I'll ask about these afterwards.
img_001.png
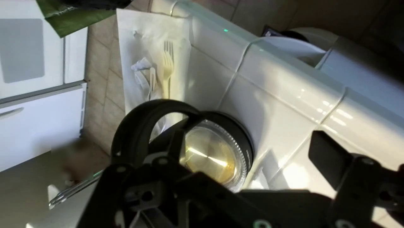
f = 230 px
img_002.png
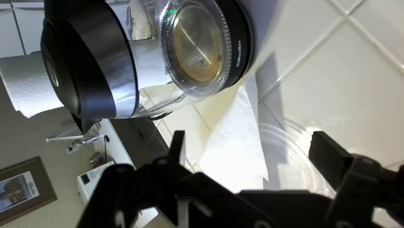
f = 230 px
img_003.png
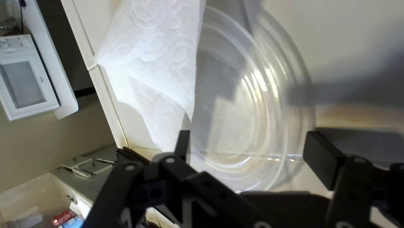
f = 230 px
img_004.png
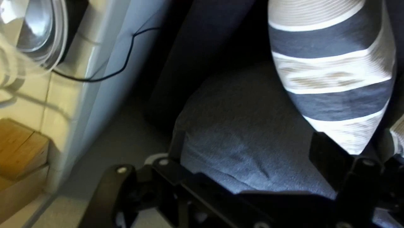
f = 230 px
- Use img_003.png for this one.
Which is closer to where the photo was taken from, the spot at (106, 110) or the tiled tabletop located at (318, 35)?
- The tiled tabletop located at (318, 35)
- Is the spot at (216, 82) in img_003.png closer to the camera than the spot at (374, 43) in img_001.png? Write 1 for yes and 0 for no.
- 1
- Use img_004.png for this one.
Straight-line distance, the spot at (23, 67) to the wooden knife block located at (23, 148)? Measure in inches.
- 6.1 inches
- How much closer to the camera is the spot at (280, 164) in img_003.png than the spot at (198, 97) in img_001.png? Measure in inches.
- 10.6 inches
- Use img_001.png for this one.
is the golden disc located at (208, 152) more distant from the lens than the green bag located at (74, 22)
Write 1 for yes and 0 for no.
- 0
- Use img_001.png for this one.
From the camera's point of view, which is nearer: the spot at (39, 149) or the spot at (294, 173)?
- The spot at (294, 173)
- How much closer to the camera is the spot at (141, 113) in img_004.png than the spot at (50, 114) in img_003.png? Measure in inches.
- 46.6 inches
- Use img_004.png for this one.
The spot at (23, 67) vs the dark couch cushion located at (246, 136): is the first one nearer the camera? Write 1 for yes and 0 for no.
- 1
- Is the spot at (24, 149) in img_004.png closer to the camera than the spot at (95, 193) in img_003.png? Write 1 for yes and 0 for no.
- 1
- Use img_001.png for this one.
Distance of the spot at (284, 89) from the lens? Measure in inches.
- 14.4 inches
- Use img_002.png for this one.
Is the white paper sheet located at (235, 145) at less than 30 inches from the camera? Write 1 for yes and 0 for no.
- 1
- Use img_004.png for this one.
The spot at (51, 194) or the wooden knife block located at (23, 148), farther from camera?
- The spot at (51, 194)
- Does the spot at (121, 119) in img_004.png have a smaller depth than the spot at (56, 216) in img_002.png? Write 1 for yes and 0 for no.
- 1
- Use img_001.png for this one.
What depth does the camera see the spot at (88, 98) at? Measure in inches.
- 104.4 inches
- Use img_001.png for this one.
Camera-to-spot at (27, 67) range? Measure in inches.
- 79.8 inches
